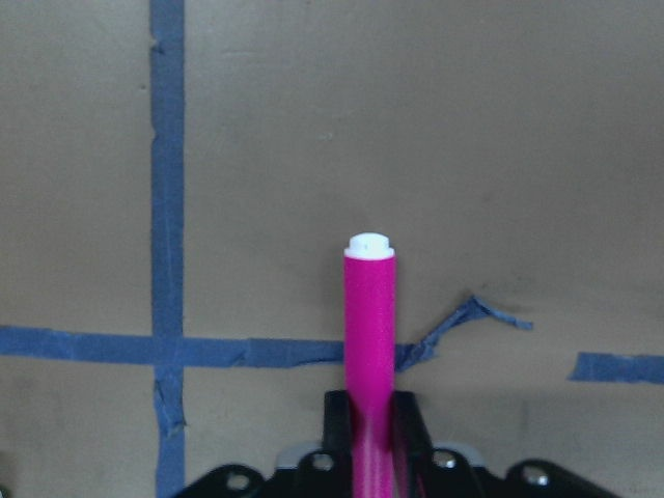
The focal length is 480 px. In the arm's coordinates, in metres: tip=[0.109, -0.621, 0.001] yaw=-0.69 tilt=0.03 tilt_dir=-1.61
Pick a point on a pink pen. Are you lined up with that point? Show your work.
Pink pen: pixel (369, 259)
Going straight down, the gripper lands at: (370, 426)
Offset right in the image ≈ 0.001 m
Offset up in the image ≈ 0.057 m
Image right, in the arm's axes = (cos(yaw), sin(yaw)) = (cos(-0.69), sin(-0.69)) = (0.771, -0.637)
Image up, in the arm's axes = (-sin(yaw), cos(yaw)) = (0.637, 0.771)
Move = offset right · image right + offset up · image up = 0.001 · (0.771, -0.637) + 0.057 · (0.637, 0.771) = (0.037, 0.043) m
Goal = tip + move = (0.109, -0.621) + (0.037, 0.043) = (0.146, -0.578) m
Length of the move = √(0.037² + 0.043²) = 0.057 m
Lined up (within 0.02 m)? 0.057 ≥ 0.02, so no
